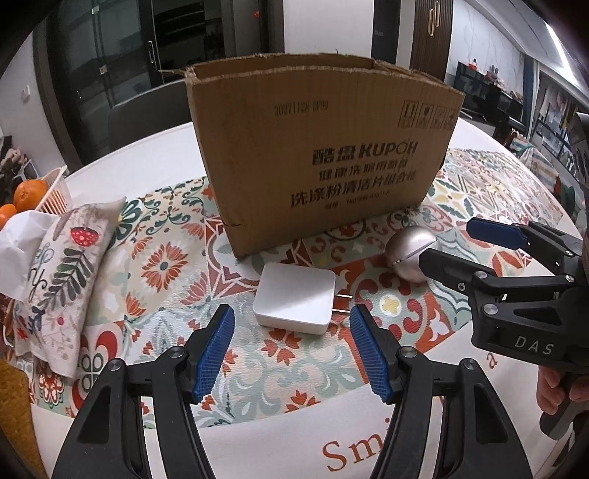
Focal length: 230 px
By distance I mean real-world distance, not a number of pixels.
1. Can you estimate how far the spot at pixel (x=270, y=143) is from the spot at pixel (x=125, y=182)? Reply in plain English.
Looks like 32.9 cm.
2. camera to the spot at pixel (x=270, y=143) distance pls
Reply in plain English.
That's 12.2 cm.
3. farther from camera: the spot at pixel (x=143, y=222) or the spot at pixel (x=386, y=420)? Reply in plain English.
The spot at pixel (x=143, y=222), by depth.
